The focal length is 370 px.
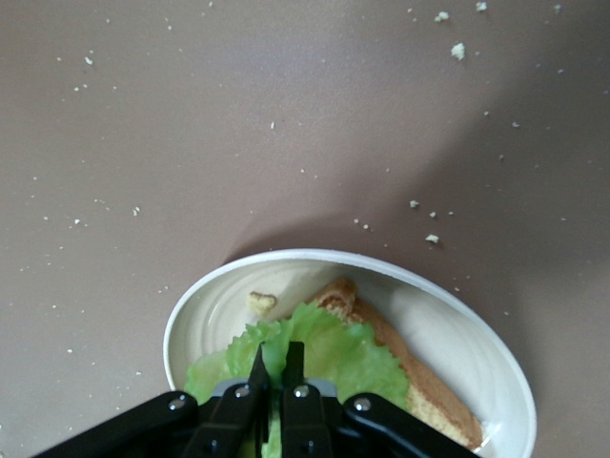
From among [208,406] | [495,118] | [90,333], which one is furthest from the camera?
[90,333]

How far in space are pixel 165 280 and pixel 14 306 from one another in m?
0.158

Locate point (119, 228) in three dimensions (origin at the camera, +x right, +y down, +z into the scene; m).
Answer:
(-0.112, -0.001, 0.219)

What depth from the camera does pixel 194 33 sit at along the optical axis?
156mm

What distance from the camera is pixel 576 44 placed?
124 mm

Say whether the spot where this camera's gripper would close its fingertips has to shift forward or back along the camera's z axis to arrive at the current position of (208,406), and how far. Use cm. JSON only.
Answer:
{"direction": "back", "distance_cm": 4.8}

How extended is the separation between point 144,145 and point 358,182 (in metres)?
0.111

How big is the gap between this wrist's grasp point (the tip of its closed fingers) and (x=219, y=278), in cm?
5.2

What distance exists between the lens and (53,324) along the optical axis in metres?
0.284

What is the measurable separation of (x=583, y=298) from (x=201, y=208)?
0.613 feet

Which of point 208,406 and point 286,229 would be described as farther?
point 286,229

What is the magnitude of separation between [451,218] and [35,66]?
21.6 centimetres

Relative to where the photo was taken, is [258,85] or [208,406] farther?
[258,85]

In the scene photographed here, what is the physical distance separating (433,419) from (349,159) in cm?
13.9

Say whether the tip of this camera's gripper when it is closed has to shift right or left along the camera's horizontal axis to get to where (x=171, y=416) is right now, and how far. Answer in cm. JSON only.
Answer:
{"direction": "left", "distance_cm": 2.8}

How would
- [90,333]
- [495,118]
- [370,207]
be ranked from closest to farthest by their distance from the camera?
1. [495,118]
2. [370,207]
3. [90,333]

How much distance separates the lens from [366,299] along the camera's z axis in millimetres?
185

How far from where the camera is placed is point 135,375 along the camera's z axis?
0.285 metres

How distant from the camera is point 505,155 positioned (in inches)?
5.70

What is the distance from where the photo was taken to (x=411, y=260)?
0.578 feet

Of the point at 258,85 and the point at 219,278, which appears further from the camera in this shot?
the point at 219,278

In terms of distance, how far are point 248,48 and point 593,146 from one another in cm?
13.9

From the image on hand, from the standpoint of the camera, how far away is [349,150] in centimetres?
16.1

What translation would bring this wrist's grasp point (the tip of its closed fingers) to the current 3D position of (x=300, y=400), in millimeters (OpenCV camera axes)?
(9, -8, -51)

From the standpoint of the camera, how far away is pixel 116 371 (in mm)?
289

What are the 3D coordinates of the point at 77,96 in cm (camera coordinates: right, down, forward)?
(-11.7, -6.8, 18.6)

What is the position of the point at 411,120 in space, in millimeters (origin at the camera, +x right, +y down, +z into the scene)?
(42, -44, 149)
